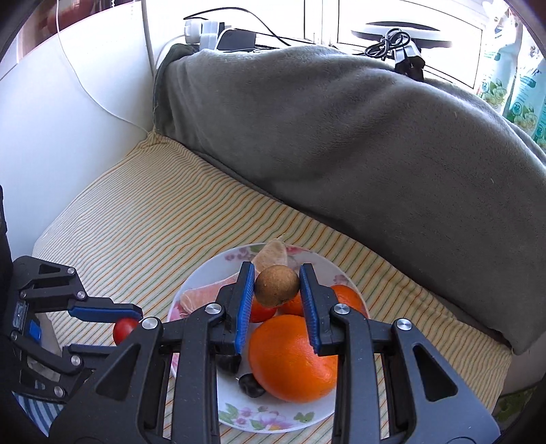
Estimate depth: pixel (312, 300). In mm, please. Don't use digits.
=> Eighty-seven millimetres.
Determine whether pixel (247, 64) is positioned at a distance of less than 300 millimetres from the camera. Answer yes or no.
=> Yes.
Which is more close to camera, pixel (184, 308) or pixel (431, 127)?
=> Pixel (431, 127).
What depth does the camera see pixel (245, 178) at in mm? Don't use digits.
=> Three hundred thirteen millimetres.
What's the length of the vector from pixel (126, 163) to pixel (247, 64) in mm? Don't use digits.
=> Three hundred ninety-four millimetres.
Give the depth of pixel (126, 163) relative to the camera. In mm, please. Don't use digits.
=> Three hundred eighty-eight millimetres.
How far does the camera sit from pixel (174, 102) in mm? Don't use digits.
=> Three hundred thirty-three millimetres.
